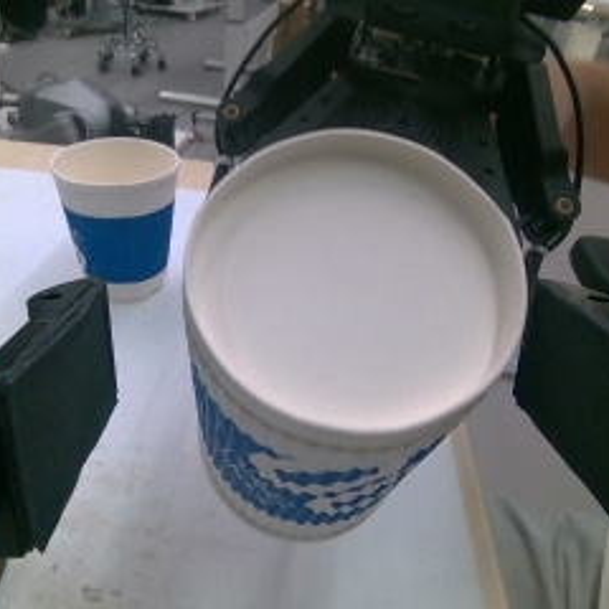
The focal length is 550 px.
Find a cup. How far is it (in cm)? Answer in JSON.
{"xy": [123, 161], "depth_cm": 37.7}
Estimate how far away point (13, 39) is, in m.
3.515
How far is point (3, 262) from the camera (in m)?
0.410
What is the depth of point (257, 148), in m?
0.179
